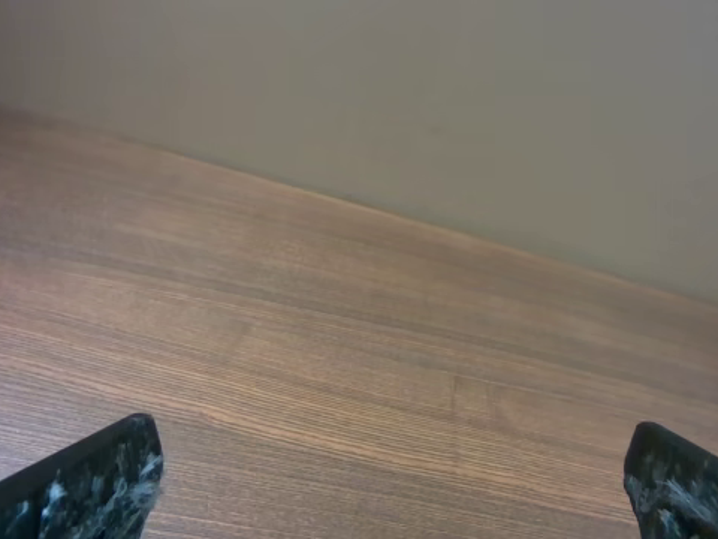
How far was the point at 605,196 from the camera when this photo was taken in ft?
1.973

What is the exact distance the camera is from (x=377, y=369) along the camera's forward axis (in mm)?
375

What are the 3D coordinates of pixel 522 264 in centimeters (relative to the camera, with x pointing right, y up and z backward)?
(20.7, 0.7, -59.6)

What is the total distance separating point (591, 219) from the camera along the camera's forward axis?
0.618 m

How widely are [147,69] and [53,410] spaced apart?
0.442 m

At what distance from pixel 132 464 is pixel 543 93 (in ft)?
1.901

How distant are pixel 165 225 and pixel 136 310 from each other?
0.134 metres

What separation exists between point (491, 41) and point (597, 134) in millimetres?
171

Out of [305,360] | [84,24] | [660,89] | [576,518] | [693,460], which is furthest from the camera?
[84,24]

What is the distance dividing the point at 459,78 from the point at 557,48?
112 millimetres

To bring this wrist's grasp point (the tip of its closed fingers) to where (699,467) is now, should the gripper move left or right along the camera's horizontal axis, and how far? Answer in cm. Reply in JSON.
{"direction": "right", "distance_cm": 4.5}

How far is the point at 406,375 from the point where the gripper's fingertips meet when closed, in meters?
0.287

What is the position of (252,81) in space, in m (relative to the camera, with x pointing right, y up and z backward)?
(-0.125, 0.221, -0.583)

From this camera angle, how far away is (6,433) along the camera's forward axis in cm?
26.8

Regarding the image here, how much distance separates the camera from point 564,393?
401 mm

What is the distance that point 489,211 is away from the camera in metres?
0.630

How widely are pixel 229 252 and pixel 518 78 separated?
37.4 cm

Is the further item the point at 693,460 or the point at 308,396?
the point at 308,396

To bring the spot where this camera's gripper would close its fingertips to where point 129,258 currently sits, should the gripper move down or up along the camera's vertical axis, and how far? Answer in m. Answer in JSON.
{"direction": "up", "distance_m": 0.043}

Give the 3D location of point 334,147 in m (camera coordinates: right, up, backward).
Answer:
(-0.030, 0.152, -0.611)

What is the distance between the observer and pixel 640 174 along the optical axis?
0.581 metres

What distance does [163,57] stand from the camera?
58.0cm

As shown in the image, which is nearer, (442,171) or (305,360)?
(305,360)

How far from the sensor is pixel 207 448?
286 millimetres

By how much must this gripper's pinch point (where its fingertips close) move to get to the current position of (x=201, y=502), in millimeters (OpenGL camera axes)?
(-89, -87, -164)

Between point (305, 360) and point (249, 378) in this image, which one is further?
point (305, 360)

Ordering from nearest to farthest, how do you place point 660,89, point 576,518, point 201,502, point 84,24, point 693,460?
point 693,460 → point 201,502 → point 576,518 → point 660,89 → point 84,24
